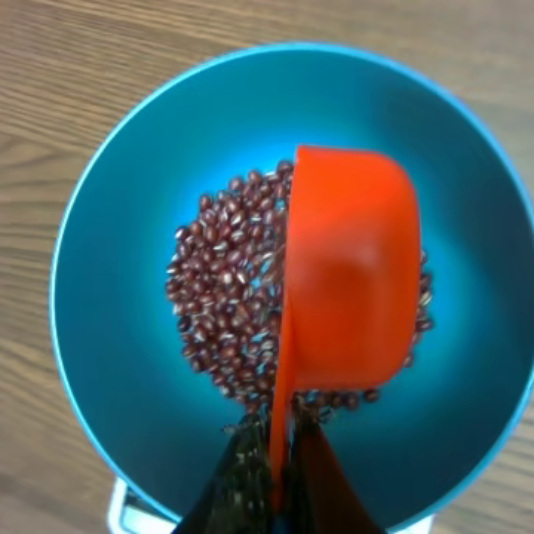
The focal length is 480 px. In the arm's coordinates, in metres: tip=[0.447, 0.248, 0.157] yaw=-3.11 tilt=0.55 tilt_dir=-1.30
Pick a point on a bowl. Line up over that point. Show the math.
Bowl: pixel (276, 97)
Where the gripper would land: (337, 364)
Offset right in the image ≈ -0.018 m
Offset up in the image ≈ 0.109 m
Image right, in the arm's axes = (cos(yaw), sin(yaw)) = (cos(-3.11), sin(-3.11)) = (-1.000, -0.032)
Image up, in the arm's axes = (-sin(yaw), cos(yaw)) = (0.032, -1.000)
Move = offset right * image right + offset up * image up = -0.018 * (-1.000, -0.032) + 0.109 * (0.032, -1.000) = (0.021, -0.108) m
Target = tip + move = (0.447, 0.248) + (0.021, -0.108) = (0.468, 0.140) m
Distance to move = sqrt(0.021^2 + (-0.108)^2) = 0.110 m
Lined up to begin with (within 0.02 m)? 0.110 >= 0.02, so no
